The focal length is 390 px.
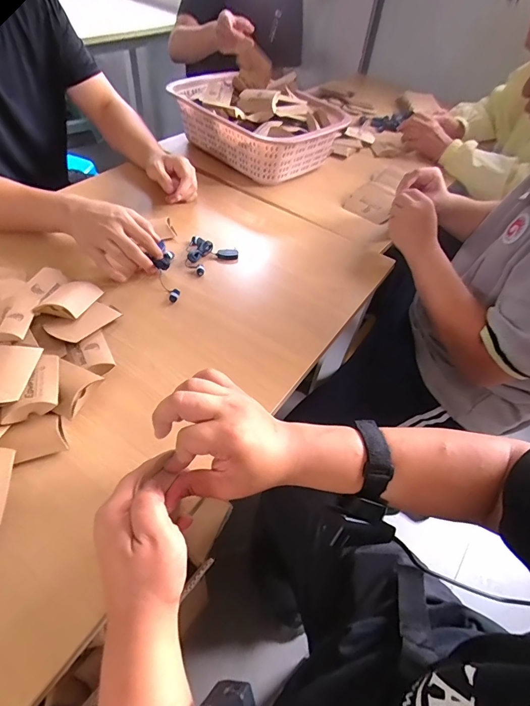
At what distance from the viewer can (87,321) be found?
500 mm

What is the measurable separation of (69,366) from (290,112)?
26.49 inches

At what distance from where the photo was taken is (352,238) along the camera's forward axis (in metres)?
0.70

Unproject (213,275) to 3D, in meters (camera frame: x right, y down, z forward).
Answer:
(-0.082, -0.123, 0.610)

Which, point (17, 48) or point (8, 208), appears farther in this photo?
point (17, 48)

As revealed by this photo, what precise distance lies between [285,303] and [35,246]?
41.8cm

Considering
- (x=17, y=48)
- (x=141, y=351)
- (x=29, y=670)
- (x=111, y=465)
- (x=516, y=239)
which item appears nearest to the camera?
(x=29, y=670)

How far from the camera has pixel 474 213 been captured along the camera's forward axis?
721mm

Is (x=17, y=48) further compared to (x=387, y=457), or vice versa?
(x=17, y=48)

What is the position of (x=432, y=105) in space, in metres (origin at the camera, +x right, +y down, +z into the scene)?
(0.435, -0.644, 1.003)

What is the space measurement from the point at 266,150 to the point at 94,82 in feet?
1.42

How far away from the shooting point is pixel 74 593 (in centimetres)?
31.9

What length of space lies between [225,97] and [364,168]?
0.35 m

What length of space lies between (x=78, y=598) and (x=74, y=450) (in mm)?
140

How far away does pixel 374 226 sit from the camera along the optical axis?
2.383 ft

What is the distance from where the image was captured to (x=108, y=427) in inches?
16.78

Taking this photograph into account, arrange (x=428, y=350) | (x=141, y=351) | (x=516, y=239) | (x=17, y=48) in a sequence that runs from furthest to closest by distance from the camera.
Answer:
1. (x=17, y=48)
2. (x=428, y=350)
3. (x=516, y=239)
4. (x=141, y=351)

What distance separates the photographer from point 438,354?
0.69 m

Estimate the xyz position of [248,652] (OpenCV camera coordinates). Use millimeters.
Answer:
(-38, 700, 901)

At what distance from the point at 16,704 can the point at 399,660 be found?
32.0 centimetres

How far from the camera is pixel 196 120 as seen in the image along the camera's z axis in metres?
0.84

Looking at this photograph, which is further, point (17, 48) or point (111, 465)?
point (17, 48)

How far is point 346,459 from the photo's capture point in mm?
345
